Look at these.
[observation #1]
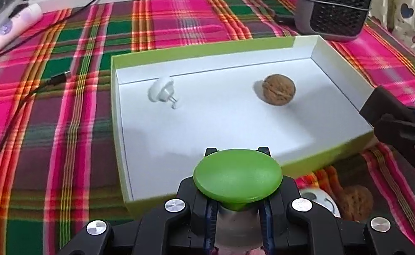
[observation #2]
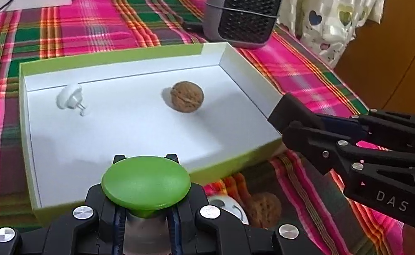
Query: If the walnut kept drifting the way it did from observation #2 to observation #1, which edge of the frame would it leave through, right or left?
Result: right
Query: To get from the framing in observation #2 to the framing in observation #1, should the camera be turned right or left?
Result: left
